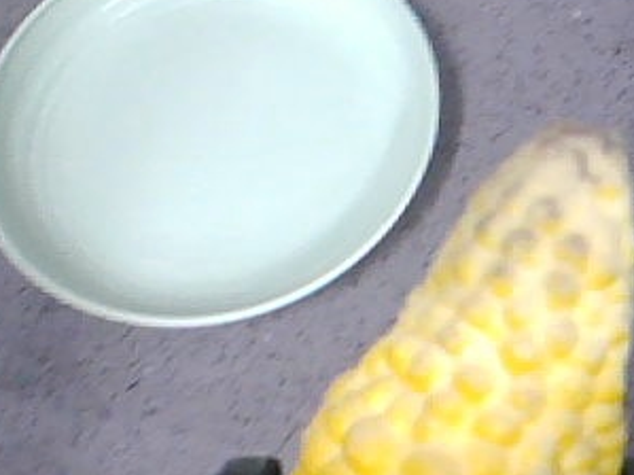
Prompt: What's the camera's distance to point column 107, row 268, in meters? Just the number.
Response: 0.439

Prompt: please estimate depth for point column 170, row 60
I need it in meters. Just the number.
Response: 0.494

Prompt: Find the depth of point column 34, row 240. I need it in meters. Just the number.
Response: 0.446

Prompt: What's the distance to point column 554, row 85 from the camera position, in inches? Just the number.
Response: 18.1

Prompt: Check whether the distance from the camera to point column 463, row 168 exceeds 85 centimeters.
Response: No.

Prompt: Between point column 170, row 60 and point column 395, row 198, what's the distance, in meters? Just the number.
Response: 0.135

